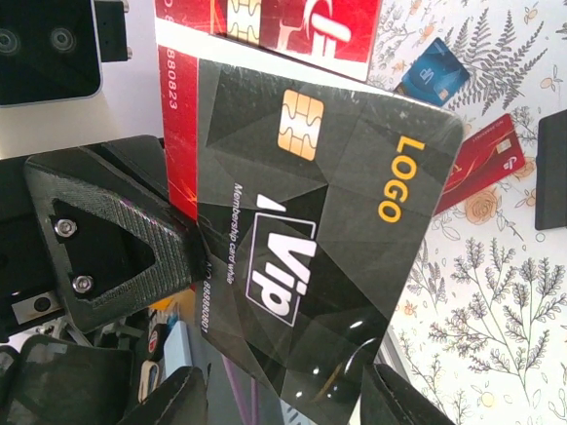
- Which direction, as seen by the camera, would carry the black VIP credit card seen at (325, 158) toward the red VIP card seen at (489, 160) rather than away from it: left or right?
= right
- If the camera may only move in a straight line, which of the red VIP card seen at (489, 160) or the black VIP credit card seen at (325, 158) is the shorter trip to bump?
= the black VIP credit card
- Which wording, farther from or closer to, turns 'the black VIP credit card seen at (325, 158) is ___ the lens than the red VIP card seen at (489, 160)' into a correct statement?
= closer to
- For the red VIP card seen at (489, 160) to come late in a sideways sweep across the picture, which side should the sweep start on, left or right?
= left
